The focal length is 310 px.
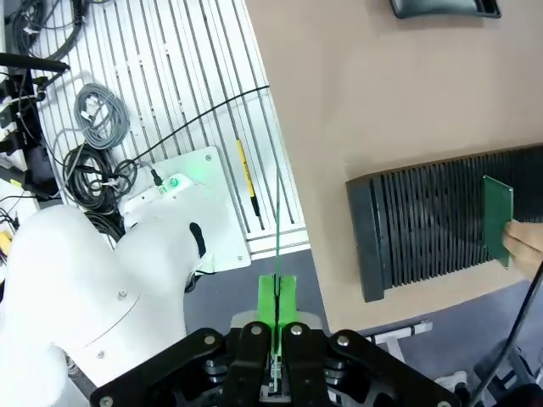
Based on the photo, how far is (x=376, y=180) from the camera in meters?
0.39

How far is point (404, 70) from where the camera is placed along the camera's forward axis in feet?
1.20

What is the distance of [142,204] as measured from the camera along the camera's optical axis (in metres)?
0.56

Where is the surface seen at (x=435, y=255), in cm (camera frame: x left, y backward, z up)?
(-25.3, -42.2, -6.9)

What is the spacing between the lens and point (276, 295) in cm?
13.2

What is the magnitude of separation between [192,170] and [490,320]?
1951 mm

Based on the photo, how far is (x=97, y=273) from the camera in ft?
0.81

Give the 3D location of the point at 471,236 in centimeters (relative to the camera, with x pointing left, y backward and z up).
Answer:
(-31.4, -40.7, -3.9)

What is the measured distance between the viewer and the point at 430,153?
1.302ft

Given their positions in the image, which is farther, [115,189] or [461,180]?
[115,189]

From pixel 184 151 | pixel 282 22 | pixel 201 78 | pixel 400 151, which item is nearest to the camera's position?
pixel 282 22

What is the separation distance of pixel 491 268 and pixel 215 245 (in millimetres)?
526

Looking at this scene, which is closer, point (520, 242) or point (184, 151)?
point (520, 242)

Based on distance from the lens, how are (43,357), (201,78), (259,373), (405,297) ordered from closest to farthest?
1. (259,373)
2. (43,357)
3. (405,297)
4. (201,78)

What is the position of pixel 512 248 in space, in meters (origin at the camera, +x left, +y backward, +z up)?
(-0.316, -0.309, -0.048)

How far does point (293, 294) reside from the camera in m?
0.13

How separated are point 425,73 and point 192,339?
1.423 feet

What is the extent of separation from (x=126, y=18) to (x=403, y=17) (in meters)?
0.52

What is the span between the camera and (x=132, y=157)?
1.876 ft

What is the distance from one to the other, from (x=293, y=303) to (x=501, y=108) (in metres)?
0.47

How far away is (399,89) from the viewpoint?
0.37 meters

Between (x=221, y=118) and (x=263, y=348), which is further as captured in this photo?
(x=221, y=118)

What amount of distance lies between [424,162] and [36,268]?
1.597 ft
